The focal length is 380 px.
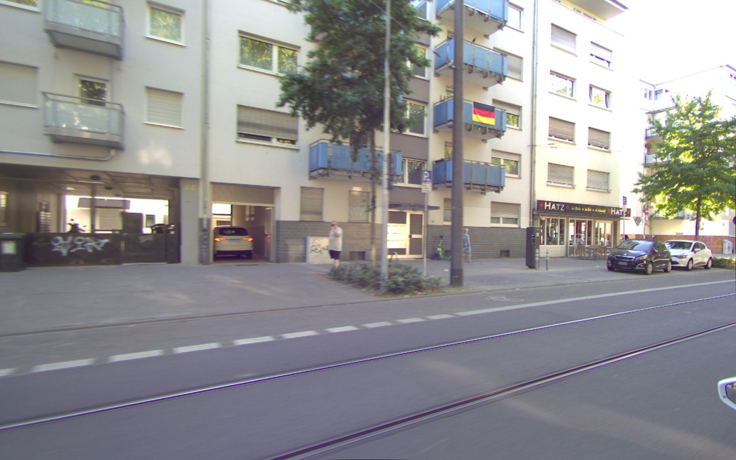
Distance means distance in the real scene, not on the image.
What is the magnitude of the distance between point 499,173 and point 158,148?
15.4 meters

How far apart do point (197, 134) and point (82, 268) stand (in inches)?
215

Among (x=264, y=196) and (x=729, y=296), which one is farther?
(x=264, y=196)

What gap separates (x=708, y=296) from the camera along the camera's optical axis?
375 inches

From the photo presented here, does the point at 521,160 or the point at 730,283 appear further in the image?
the point at 521,160

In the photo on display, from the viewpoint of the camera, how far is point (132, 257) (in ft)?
42.2

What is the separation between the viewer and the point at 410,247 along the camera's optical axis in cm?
1884

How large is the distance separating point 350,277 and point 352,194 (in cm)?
656

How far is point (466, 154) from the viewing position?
65.9ft

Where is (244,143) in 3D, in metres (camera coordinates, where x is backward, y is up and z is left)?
(-14.39, 3.25, 4.82)

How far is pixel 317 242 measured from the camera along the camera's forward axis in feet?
51.0

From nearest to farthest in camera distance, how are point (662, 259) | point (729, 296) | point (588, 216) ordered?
1. point (729, 296)
2. point (662, 259)
3. point (588, 216)

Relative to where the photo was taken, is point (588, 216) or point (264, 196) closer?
point (264, 196)

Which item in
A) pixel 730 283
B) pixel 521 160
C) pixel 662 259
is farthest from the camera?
pixel 521 160

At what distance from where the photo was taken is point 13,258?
35.0 feet

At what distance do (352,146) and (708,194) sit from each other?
23493 mm

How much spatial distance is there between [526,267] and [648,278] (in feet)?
13.6

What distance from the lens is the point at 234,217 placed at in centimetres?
2349

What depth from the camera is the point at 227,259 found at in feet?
49.6

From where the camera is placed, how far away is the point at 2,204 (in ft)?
45.7

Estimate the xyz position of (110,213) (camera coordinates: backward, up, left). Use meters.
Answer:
(-12.50, 0.61, 8.63)

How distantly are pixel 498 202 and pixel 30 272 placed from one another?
2023 centimetres

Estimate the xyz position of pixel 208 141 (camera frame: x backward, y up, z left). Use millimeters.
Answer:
(-13781, 3215, 5925)
